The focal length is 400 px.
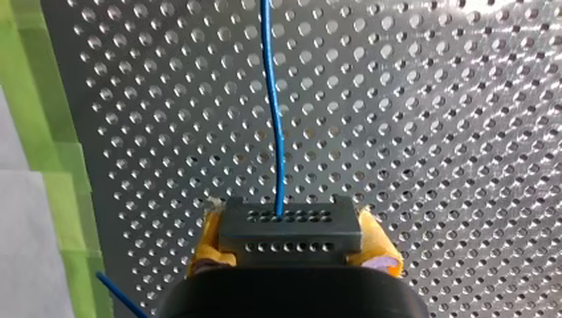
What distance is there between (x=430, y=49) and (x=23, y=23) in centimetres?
30.6

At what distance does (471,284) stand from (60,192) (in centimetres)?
38.2

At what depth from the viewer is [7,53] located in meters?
0.31

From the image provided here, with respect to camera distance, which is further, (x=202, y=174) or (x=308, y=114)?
(x=202, y=174)

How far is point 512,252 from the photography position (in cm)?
35.7

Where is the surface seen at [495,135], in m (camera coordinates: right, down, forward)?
(0.168, -0.027, 0.317)

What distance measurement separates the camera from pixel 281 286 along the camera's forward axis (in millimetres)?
80

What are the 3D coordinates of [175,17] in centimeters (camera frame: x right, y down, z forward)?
(-7.9, -11.2, 29.5)

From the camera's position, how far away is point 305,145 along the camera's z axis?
1.074ft

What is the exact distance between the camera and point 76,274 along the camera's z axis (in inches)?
15.35

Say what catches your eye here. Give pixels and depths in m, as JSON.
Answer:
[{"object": "grey connector", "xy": [289, 224], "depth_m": 0.119}]

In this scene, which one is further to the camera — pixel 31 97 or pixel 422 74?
pixel 31 97

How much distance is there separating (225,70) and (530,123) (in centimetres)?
24.1

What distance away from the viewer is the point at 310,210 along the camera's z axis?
125 millimetres

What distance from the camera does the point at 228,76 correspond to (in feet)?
1.01

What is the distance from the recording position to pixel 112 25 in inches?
11.80

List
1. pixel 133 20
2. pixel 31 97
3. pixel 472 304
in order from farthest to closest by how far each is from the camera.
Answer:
pixel 472 304, pixel 31 97, pixel 133 20

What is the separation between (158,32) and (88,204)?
16.8 cm
